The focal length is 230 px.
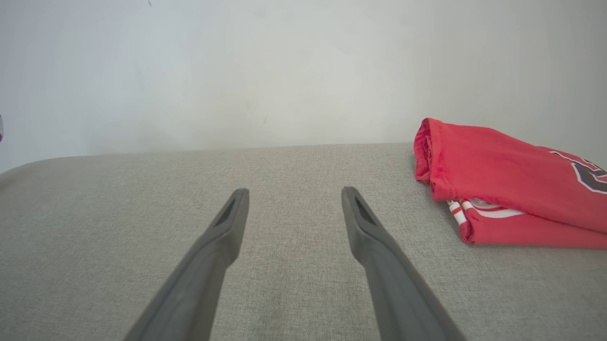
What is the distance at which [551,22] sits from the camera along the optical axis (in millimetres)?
378

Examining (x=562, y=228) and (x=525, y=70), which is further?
(x=525, y=70)

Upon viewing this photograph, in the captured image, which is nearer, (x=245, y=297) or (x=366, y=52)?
(x=245, y=297)

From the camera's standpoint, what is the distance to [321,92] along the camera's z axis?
49.0 cm

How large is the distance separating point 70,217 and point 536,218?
489mm

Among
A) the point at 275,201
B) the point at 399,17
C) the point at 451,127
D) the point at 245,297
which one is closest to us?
the point at 245,297

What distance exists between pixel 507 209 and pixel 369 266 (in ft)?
0.67

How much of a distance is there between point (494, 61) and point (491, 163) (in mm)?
330

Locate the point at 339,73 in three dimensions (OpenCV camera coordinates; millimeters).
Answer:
(71, -233, 467)

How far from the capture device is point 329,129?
0.53 m

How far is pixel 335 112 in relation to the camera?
1.677ft

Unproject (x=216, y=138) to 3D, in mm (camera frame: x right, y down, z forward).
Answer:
(-221, -124, 574)

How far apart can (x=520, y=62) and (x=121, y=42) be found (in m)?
0.81

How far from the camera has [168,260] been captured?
0.660ft

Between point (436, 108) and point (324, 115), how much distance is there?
23.6 cm

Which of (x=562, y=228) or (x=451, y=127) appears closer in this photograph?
(x=562, y=228)

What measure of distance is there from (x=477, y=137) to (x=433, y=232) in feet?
0.48

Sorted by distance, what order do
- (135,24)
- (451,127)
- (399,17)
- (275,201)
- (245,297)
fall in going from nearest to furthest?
(245,297) → (275,201) → (451,127) → (399,17) → (135,24)

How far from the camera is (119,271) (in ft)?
0.64

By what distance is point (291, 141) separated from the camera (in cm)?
55.9

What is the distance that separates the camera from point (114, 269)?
0.648ft

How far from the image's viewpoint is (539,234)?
18.5cm

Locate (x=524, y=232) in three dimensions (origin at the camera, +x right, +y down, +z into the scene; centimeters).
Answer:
(18.3, 3.7, 18.6)
